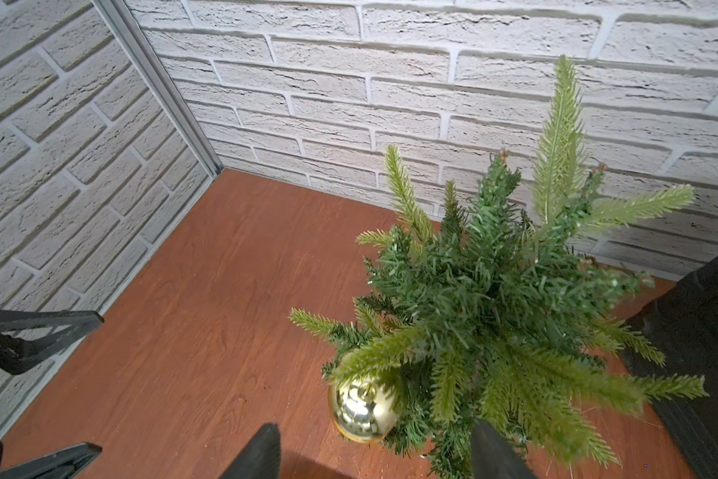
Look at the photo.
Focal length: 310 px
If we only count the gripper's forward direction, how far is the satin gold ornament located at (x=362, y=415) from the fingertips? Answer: 3.5 inches.
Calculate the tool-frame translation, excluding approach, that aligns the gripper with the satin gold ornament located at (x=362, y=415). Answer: Left: 0.4 inches and down: 3.9 inches.
